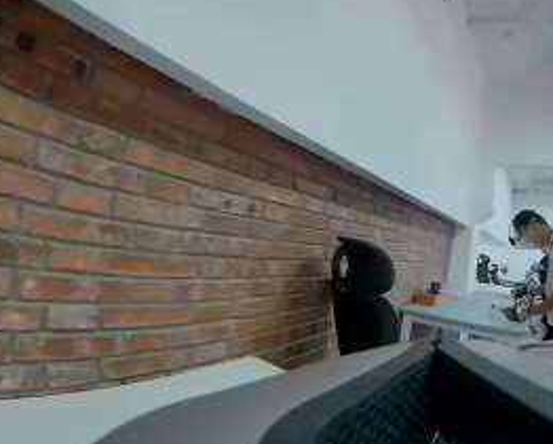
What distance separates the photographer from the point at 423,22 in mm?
1371

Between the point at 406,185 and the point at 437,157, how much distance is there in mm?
521

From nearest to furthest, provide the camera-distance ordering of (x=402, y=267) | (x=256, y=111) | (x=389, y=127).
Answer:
(x=256, y=111) < (x=389, y=127) < (x=402, y=267)

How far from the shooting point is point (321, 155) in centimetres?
108.8

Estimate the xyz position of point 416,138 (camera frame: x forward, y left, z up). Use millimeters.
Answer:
(1483, -685, 427)

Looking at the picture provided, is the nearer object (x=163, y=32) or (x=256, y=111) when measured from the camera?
(x=163, y=32)

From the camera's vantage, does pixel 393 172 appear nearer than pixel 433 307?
Yes

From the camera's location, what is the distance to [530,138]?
2329 mm

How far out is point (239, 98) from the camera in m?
0.739

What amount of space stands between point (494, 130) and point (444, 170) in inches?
55.37

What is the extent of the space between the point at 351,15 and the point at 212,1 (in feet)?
1.809

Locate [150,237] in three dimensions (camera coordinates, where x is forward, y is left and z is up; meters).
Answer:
(0.796, 0.290, -0.038)

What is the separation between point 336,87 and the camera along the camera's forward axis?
0.970 m

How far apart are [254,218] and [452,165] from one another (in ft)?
5.526

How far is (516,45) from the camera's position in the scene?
6.667 ft

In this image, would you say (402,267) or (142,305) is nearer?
(142,305)

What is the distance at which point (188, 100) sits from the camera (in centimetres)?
80.4

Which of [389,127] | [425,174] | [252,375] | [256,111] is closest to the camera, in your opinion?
[256,111]

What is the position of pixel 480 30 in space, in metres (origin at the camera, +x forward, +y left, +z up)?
(2.009, -1.565, 1.640)

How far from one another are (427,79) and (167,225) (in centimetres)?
146.2

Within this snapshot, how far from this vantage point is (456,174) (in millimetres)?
2121

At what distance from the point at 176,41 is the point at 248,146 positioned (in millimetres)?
392

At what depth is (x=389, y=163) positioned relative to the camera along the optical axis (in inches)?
51.32
